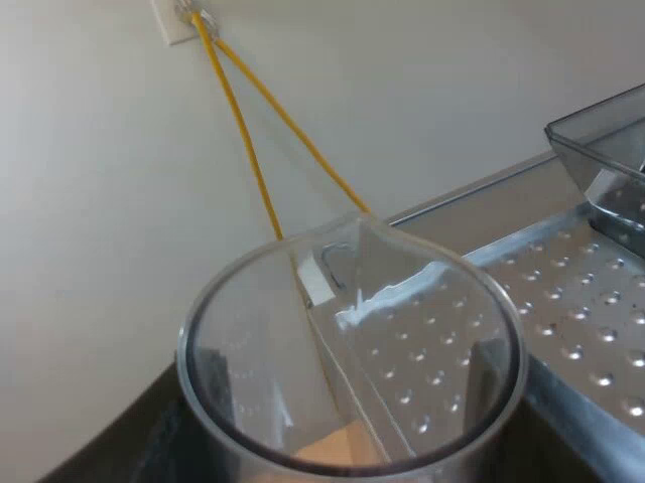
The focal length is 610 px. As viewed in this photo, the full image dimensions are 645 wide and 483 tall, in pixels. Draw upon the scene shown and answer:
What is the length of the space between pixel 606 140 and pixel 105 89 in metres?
0.792

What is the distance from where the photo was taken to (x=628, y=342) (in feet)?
0.877

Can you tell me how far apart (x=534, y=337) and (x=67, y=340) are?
3.012ft

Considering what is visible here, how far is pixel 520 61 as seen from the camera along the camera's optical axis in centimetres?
113.0

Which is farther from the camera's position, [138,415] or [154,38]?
[154,38]

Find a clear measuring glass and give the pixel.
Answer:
(207, 302)

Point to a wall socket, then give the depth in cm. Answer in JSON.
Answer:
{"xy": [173, 19], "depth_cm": 90.8}

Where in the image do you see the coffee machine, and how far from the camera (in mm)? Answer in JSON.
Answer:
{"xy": [475, 206], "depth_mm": 382}

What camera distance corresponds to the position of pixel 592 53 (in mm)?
1176

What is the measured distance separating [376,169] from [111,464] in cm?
104.6

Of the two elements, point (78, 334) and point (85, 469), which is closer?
point (85, 469)

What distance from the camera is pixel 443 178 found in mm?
1159

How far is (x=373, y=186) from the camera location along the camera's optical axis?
111.3cm

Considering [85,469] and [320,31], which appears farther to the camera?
[320,31]

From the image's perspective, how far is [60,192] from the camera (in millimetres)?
948

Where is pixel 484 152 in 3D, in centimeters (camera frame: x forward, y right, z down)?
(117.4, 29.4, -20.0)

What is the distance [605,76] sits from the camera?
47.21 inches

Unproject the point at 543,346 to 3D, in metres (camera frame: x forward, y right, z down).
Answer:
(0.278, 0.096, 0.041)

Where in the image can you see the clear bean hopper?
(606, 152)

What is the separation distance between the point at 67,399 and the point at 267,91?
0.628 meters

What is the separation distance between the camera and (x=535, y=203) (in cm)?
36.8
